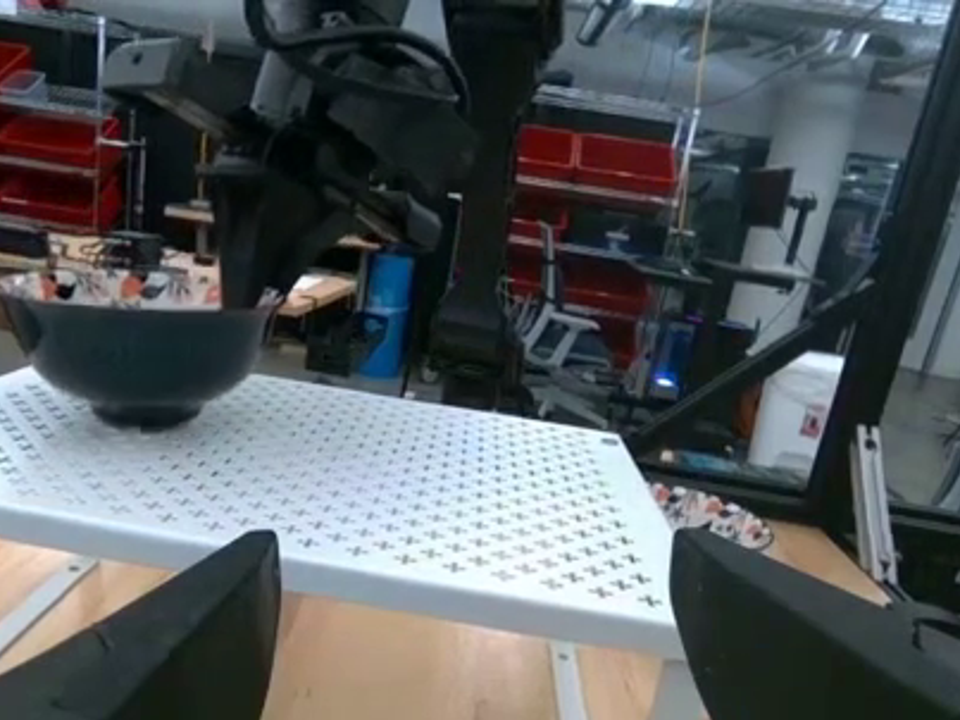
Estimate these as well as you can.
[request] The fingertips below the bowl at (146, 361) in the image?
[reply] Yes.
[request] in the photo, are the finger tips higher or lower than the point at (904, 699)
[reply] Higher.
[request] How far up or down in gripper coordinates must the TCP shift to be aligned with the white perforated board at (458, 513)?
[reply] 7.2 cm down.
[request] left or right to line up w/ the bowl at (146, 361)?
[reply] Left.
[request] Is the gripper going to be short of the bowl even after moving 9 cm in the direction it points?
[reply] Yes.
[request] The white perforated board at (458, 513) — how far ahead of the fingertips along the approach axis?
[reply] 16.8 cm.
